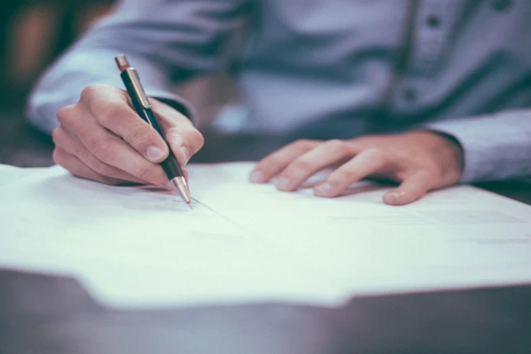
- Report the longest visible dimension of the pen barrel at pixel [153, 121]. In cm, please. Digits only.
= 8.5
- Looking at this photo, what's the depth of the pen clip at pixel [138, 88]? In cm, please. Digits only.
= 53.4
